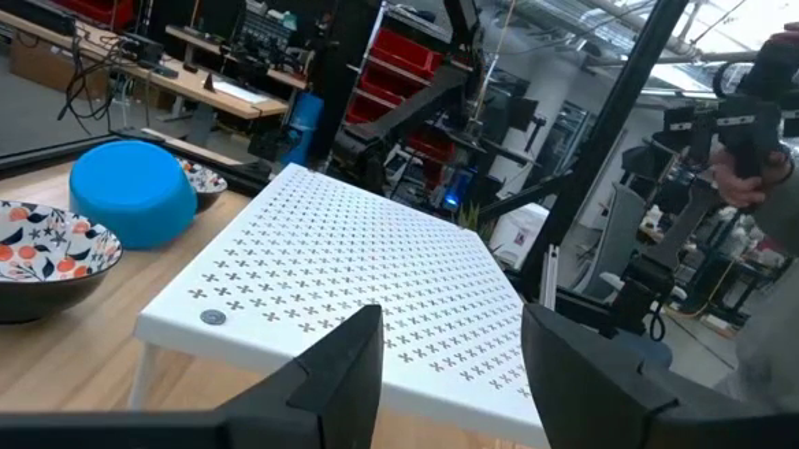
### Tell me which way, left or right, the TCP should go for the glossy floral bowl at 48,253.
Left, that's it.

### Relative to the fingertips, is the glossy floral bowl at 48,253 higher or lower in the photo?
In the photo, the glossy floral bowl at 48,253 appears higher than the fingertips.

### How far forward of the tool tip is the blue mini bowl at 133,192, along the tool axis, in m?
The blue mini bowl at 133,192: 0.328 m.

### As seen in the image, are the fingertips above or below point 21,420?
The fingertips appear above point 21,420 in the image.

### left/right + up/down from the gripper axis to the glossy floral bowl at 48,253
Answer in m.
It's 0.297 m to the left and 0.064 m down.

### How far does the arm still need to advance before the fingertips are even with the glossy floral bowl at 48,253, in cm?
Around 22.3 cm to go.

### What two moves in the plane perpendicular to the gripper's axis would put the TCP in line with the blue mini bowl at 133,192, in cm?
The sideways and vertical offset from the gripper's axis to the blue mini bowl at 133,192 is 28.9 cm to the left and 3.8 cm down.

